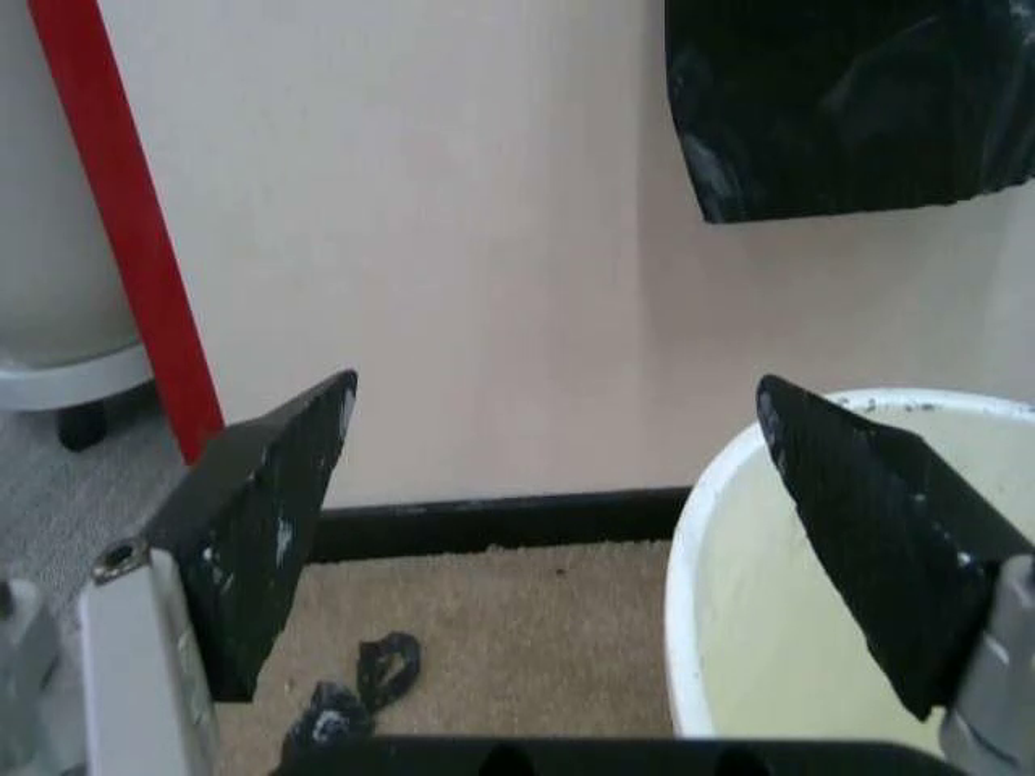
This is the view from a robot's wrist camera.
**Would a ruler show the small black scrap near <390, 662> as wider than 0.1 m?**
no

